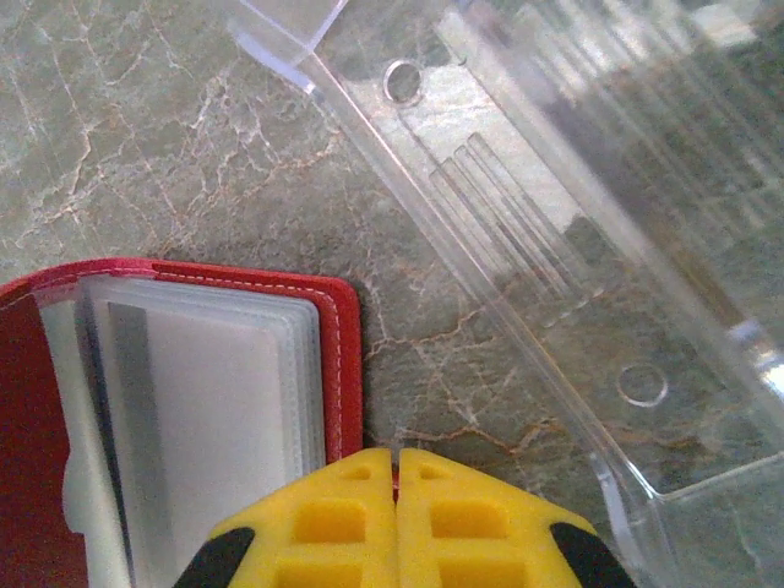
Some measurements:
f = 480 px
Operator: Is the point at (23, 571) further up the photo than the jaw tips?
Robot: No.
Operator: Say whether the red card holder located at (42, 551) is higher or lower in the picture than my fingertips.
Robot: In the picture, the red card holder located at (42, 551) appears lower than the fingertips.
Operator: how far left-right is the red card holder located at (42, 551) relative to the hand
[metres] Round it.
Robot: Looks like 0.08 metres left.
